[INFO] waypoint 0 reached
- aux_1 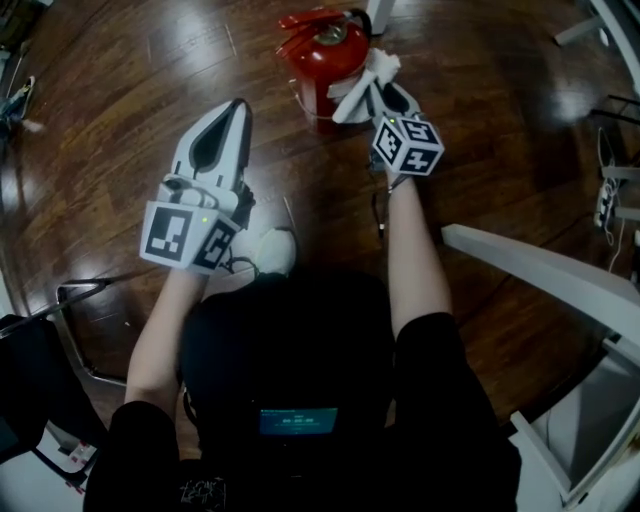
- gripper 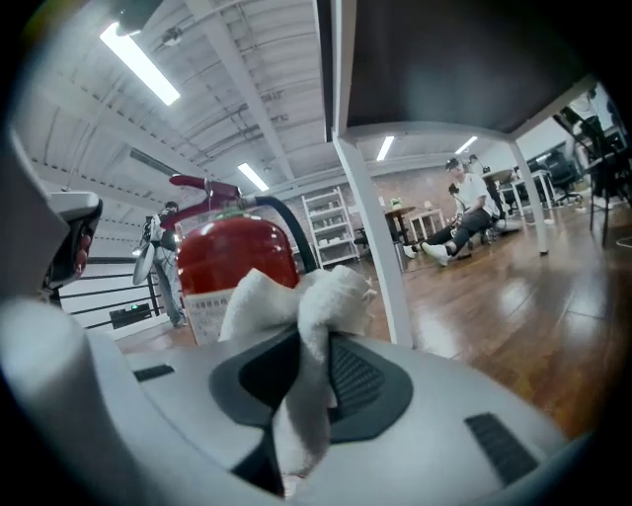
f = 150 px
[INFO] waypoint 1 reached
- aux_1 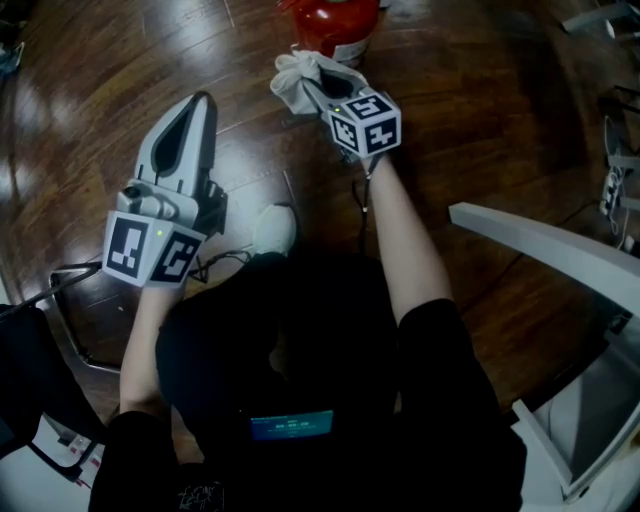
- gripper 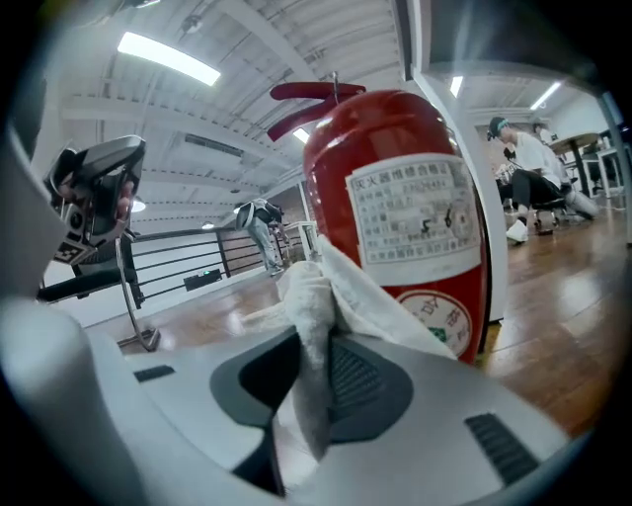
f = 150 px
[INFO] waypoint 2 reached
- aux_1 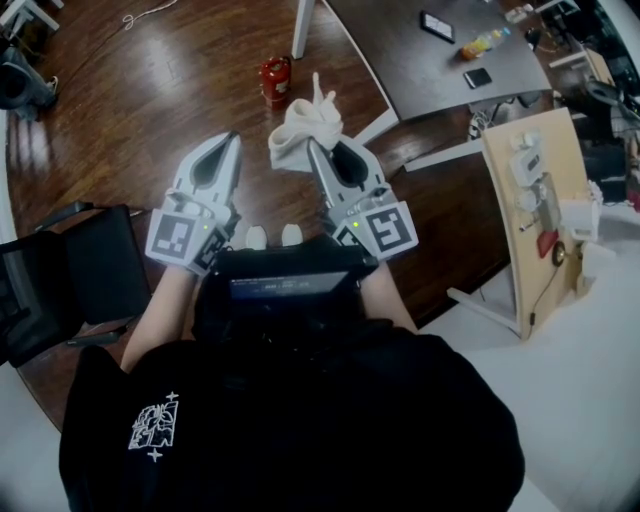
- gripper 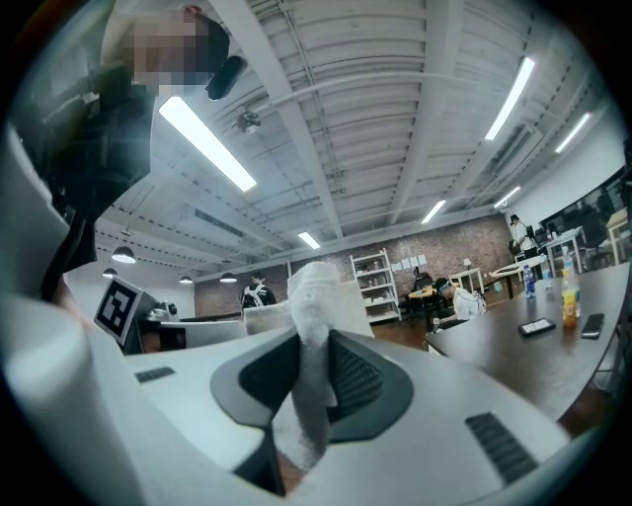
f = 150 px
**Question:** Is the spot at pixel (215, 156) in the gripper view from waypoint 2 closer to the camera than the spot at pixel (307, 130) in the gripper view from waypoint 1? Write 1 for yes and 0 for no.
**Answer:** 1

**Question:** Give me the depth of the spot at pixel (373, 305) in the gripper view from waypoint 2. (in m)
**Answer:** Approx. 4.14 metres

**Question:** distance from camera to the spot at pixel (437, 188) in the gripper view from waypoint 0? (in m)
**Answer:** Approx. 3.95 metres

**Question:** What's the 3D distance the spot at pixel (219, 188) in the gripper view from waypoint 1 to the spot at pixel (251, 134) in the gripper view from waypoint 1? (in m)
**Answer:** Approx. 2.09 metres

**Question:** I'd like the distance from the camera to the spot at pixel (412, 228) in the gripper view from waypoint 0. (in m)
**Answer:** Approx. 4.06 metres

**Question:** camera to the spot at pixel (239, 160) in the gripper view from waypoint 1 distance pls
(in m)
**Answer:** Approx. 2.96 metres

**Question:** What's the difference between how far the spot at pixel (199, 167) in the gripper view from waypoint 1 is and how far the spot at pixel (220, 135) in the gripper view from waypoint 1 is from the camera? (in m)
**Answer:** Approx. 0.87 metres

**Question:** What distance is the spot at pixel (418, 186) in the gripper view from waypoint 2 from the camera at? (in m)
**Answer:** Approx. 2.90 metres

